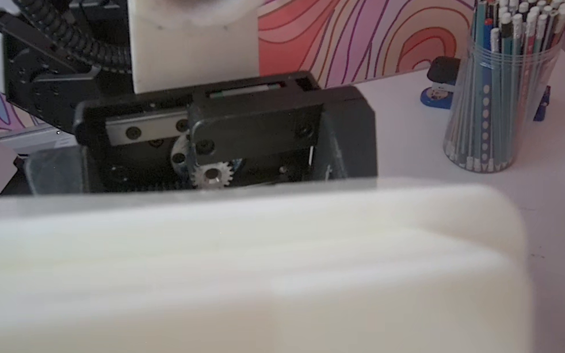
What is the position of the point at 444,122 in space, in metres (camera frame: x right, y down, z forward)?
(0.230, -0.072, 0.575)

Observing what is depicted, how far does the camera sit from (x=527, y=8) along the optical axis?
0.373 m

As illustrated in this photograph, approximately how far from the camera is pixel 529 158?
511 millimetres

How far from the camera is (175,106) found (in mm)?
139

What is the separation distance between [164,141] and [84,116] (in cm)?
2.8

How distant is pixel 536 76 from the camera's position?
403mm

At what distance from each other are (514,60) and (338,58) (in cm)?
31.3

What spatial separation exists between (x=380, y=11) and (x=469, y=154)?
270 millimetres

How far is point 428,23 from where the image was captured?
2.130ft

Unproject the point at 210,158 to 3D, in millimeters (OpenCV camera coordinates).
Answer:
(-25, -5, 128)

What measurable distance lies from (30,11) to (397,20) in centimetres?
55.5

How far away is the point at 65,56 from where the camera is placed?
22.3cm

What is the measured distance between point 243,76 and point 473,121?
377 mm

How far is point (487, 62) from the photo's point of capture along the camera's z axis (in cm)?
40.6

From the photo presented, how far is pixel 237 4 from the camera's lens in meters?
0.118

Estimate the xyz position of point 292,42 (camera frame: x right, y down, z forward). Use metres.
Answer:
(0.013, -0.199, 0.635)

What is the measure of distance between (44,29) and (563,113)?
0.625 metres

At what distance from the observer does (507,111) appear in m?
0.426
